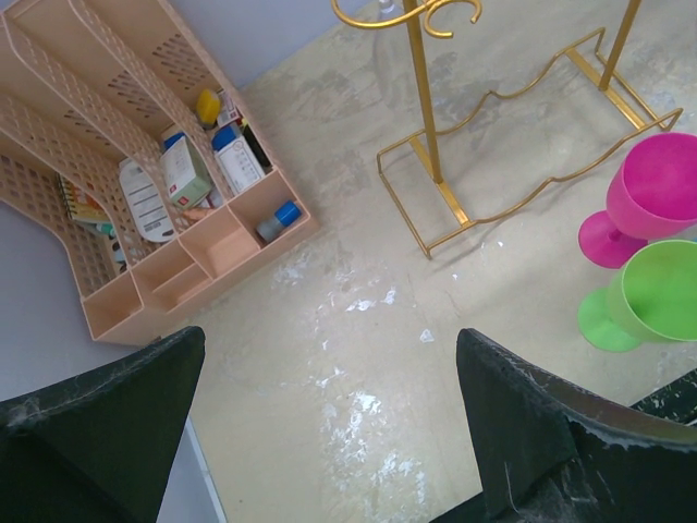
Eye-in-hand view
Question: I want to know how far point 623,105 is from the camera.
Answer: 50.4 cm.

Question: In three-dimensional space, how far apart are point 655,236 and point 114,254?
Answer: 72.7 cm.

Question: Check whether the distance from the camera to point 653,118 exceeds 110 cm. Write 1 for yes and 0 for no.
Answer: 0

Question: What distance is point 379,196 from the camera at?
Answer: 60.4 cm.

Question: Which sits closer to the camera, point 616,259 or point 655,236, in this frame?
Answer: Point 655,236.

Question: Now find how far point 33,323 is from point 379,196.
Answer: 46.1 cm.

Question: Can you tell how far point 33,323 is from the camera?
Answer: 49.5 cm.

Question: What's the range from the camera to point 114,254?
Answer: 68.0 cm.

